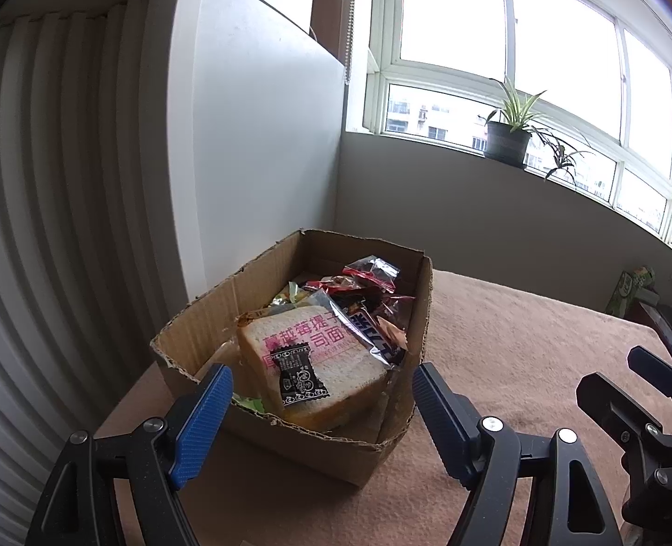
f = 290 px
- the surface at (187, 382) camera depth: 13 centimeters
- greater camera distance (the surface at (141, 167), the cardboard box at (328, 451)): the surface at (141, 167)
